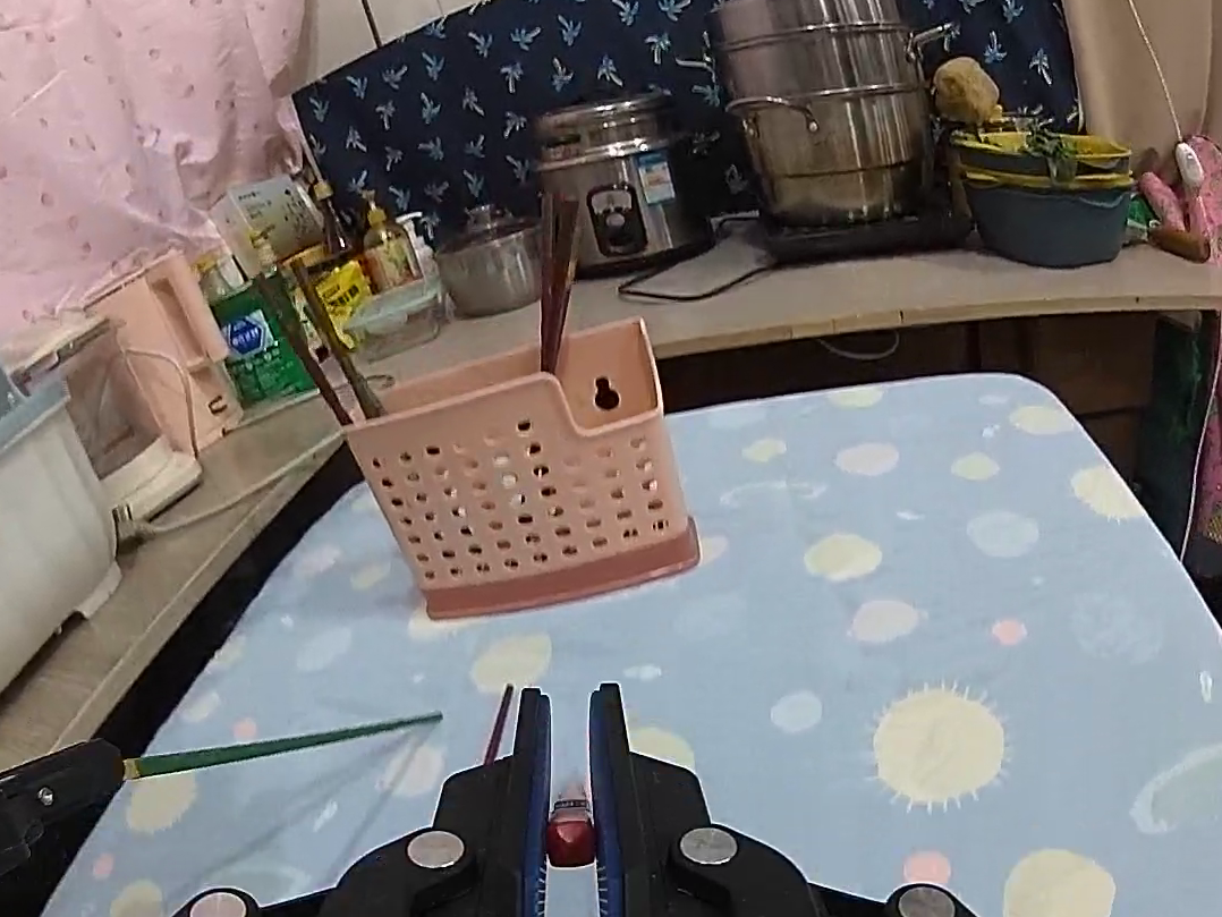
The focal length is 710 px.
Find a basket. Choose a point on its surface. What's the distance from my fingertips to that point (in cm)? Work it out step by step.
Where the fingertips would meet: at (577, 732), depth ≈ 12.9 cm
Basket: at (519, 490), depth ≈ 40.5 cm
Ahead = object depth - fingertip depth = 40.5 - 12.9 = 27.6 cm
Right of the fingertips ≈ -3.1 cm
Down from the fingertips ≈ -6.4 cm
Distance = √(ahead² + right² + down²) = √(27.6² + (-3.1)² + (-6.4)²) = 28.5 cm
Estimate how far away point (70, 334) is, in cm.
56.9
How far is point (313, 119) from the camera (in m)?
1.165
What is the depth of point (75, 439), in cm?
47.7
